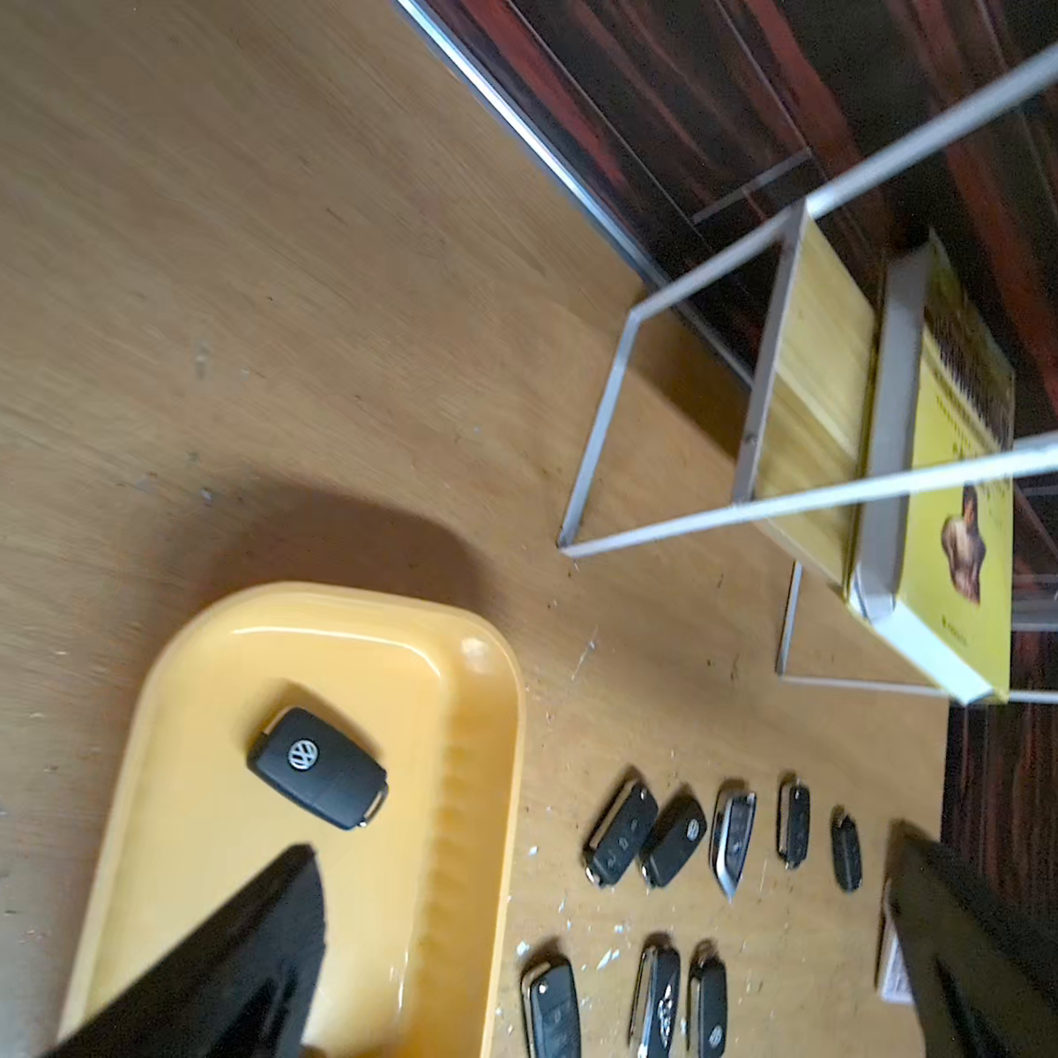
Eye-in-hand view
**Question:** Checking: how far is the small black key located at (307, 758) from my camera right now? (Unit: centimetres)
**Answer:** 28.9 cm

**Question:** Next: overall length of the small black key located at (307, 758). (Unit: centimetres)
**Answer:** 7.0 cm

